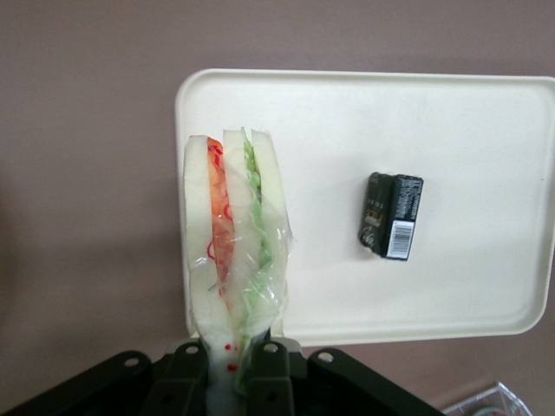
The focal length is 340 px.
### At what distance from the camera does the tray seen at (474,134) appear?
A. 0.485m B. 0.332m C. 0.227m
B

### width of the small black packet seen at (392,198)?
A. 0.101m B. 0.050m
B

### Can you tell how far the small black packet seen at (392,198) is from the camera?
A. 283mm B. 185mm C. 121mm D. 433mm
A

